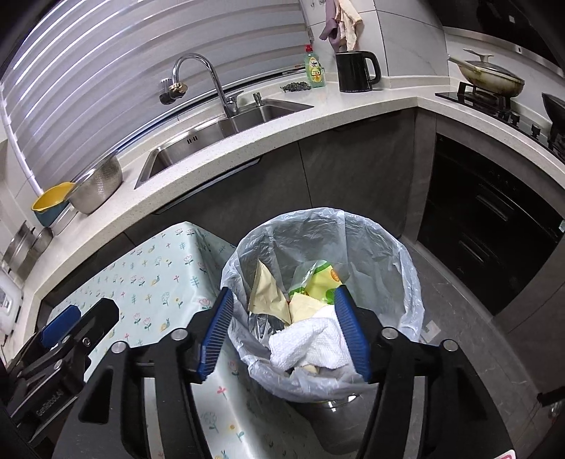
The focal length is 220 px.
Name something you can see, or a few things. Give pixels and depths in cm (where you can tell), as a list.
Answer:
- lined trash bin (396, 247): 25.5 cm
- floor (470, 318)
- white towel (311, 346): 27.1 cm

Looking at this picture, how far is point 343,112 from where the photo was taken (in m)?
0.496

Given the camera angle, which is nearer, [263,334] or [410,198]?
[263,334]

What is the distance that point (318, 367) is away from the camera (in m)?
0.271

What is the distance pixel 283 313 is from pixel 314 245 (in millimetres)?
129

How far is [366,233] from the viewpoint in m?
0.301

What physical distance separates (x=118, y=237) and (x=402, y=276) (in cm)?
60.4

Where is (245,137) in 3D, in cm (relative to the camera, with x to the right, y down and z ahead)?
(-9.3, -24.5, 49.0)

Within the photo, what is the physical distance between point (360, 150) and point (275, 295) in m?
0.534

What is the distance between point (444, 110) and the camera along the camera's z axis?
18.54 inches

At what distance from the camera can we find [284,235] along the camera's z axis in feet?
1.099

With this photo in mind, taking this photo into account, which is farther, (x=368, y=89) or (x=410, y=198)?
(x=410, y=198)

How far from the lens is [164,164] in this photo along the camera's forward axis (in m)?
0.778

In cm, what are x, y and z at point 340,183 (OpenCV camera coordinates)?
(17.8, -17.0, 66.1)

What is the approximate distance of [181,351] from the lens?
6.6 cm

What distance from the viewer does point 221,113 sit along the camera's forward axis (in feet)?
2.769

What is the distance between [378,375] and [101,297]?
51.0 centimetres

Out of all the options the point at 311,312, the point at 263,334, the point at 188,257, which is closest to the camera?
the point at 263,334
